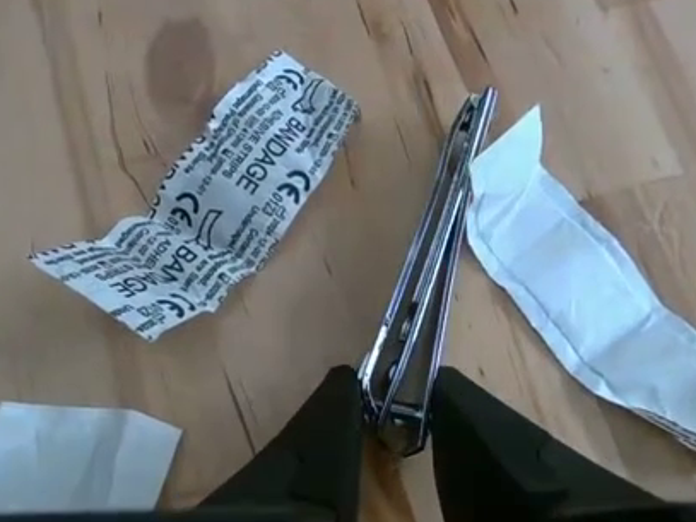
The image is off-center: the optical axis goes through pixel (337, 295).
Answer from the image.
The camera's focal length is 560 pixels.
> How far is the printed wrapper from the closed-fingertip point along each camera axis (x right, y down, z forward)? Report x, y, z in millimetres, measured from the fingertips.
(-40, -38, 7)
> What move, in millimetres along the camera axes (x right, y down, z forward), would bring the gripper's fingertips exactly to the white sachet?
(43, -15, 8)
